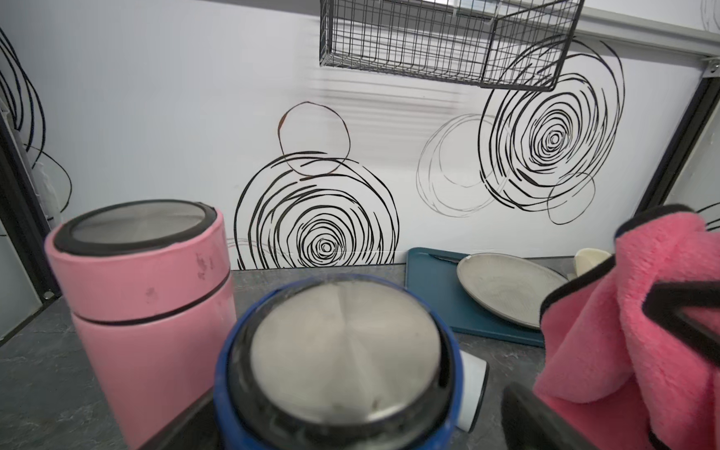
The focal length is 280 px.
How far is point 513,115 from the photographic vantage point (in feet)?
1.717

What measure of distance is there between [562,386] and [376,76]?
44.8 cm

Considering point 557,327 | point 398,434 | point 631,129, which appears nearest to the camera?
point 398,434

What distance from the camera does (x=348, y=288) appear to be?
0.288 feet

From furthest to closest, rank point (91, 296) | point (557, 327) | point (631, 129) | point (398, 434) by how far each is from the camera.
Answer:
point (631, 129) > point (557, 327) > point (91, 296) > point (398, 434)

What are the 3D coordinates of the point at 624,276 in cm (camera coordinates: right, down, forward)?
(14.9, 2.7, 14.9)

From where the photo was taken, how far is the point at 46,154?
0.425m

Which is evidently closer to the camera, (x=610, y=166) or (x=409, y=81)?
(x=409, y=81)

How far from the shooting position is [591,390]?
0.549 feet

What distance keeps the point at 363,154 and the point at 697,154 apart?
72.2cm

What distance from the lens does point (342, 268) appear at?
1.698 feet

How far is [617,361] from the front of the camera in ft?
0.514

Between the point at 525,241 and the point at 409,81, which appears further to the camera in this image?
the point at 525,241

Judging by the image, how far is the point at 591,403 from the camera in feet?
0.562

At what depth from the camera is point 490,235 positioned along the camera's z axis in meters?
0.611

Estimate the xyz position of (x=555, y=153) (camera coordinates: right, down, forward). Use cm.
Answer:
(40.8, -13.9, 56.6)

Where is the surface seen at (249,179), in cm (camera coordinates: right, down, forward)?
(-19.1, -7.3, 48.8)

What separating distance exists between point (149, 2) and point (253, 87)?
14.8 cm

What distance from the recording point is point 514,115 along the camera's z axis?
0.522 metres

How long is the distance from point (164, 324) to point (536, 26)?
61.3 cm

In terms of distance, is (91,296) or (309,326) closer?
(309,326)

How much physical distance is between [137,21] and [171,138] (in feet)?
0.466

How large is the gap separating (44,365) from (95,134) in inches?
11.75
